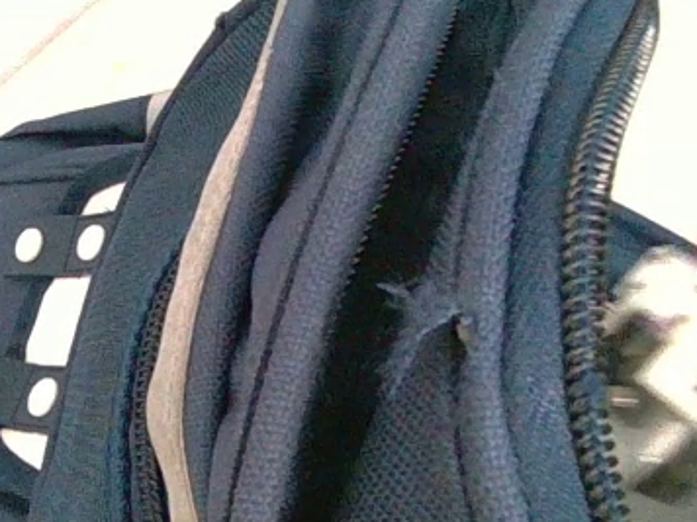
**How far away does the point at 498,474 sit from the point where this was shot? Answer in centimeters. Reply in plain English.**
From the viewpoint of this photo, the point at 498,474 is 7.7 cm away.

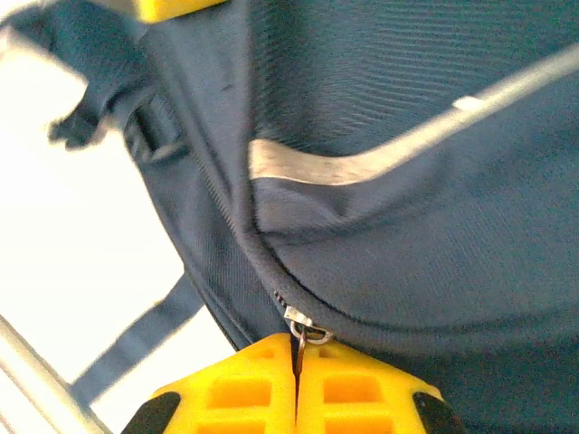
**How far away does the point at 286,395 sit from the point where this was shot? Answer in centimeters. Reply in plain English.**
From the viewpoint of this photo, the point at 286,395 is 6.3 cm away.

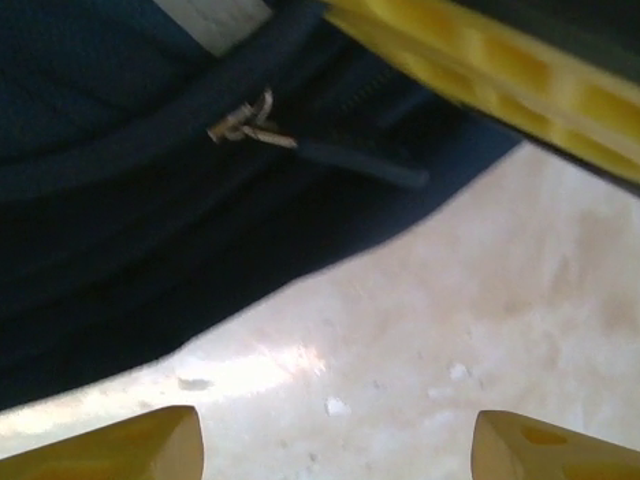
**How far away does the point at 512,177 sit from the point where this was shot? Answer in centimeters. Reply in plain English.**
From the viewpoint of this photo, the point at 512,177 is 18.1 cm away.

